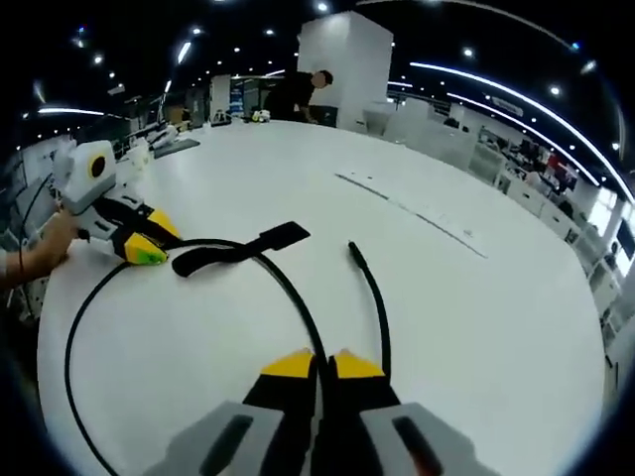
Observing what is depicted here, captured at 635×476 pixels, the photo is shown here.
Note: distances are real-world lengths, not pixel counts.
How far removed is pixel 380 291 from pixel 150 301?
0.203 m

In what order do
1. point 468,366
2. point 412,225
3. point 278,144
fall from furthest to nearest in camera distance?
point 278,144
point 412,225
point 468,366

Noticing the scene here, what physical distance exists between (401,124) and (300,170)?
2.693 ft

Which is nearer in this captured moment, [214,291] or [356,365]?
[356,365]

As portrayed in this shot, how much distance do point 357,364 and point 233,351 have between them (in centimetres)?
8.1

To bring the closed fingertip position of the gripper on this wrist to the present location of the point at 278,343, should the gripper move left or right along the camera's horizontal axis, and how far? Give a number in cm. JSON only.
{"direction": "left", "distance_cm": 3.9}

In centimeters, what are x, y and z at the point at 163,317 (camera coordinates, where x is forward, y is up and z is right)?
(12.7, -5.2, -12.5)

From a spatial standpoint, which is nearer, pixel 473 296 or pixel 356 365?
pixel 356 365

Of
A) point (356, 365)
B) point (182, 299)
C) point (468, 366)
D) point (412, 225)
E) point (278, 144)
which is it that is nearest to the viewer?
point (356, 365)

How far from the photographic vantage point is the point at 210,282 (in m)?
0.162

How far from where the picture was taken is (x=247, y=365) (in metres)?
0.113

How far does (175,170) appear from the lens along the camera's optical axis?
15.86 inches

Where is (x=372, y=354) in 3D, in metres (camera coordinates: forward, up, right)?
(0.126, -0.069, 0.036)

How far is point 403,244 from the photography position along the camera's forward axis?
0.738 feet

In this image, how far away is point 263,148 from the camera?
54.4 centimetres

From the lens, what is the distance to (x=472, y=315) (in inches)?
5.90

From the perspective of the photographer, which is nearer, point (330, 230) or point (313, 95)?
point (330, 230)

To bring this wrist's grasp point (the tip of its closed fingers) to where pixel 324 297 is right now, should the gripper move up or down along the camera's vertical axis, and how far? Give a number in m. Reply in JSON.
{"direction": "up", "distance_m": 0.020}

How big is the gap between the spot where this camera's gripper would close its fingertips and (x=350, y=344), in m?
0.013

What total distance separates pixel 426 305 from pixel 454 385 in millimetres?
75

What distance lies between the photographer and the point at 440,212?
0.987ft

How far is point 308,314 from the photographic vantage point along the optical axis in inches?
5.69

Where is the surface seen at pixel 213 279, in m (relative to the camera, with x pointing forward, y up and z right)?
(0.165, -0.023, -0.092)

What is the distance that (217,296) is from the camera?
0.152 metres

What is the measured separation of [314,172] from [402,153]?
482 millimetres

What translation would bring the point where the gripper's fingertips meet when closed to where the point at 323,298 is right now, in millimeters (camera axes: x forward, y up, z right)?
(33, 19, -8)

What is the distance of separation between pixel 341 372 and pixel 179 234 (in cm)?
21.4
